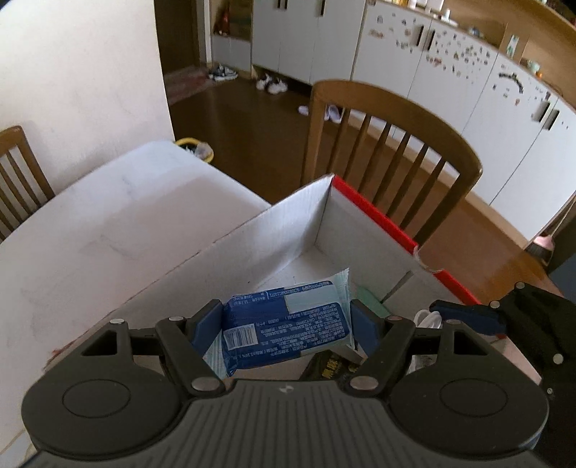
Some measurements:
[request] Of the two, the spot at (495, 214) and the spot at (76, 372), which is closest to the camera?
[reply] The spot at (76, 372)
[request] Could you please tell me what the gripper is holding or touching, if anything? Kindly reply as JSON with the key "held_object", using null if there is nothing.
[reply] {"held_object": "blue packet with a silvery wrapper"}
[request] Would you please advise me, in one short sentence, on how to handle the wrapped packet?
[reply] Please grip it gently by its sides so that the wrapper and its contents aren't crushed.
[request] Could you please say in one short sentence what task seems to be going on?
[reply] The gripper seems to be moving a packaged item into or out of an open box.
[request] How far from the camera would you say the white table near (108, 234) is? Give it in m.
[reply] 0.298 meters
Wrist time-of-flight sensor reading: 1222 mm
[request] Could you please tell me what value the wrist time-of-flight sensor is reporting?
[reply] It reports 1222 mm.
